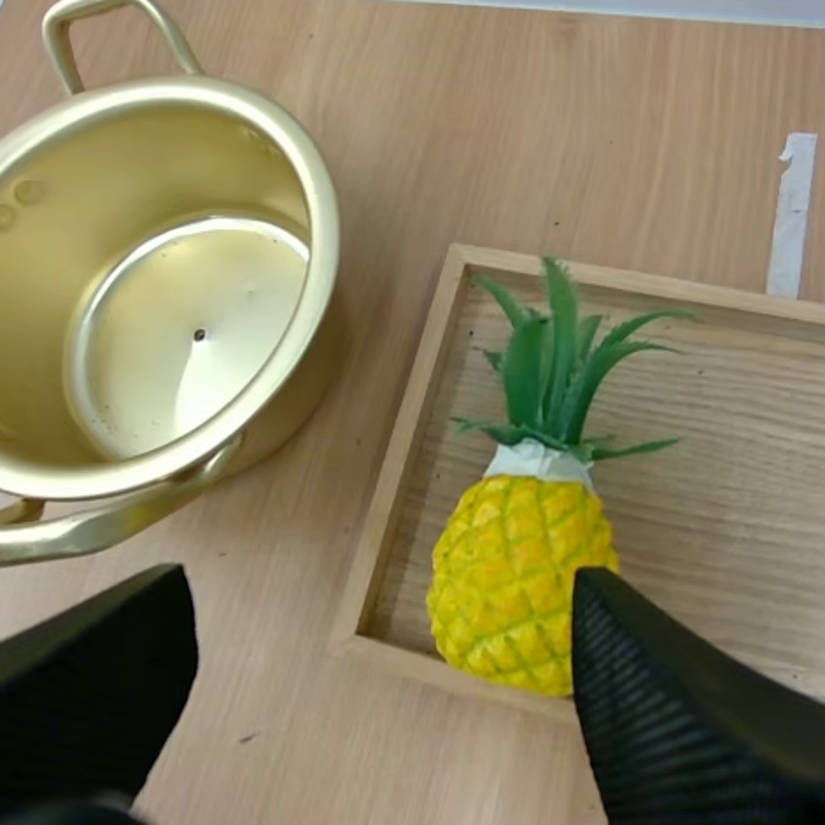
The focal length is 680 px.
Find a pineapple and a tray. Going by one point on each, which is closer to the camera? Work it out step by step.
Pineapple: at (529, 526), depth ≈ 19.0 cm
Tray: at (822, 528), depth ≈ 23.0 cm
Depths: 19.0 < 23.0
Closer: pineapple
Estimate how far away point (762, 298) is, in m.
0.242
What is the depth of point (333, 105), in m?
0.331
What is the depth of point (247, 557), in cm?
26.8
